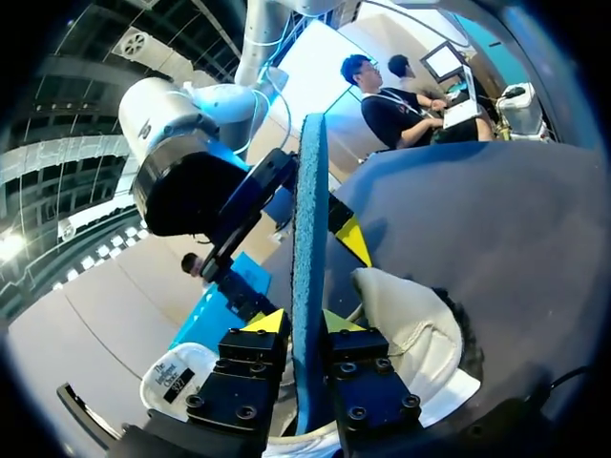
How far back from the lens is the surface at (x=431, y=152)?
0.39 m
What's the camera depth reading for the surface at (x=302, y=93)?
1.54 m
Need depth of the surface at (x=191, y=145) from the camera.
0.10 m
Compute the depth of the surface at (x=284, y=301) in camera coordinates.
0.47 m
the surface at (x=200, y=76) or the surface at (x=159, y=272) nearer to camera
The surface at (x=159, y=272)
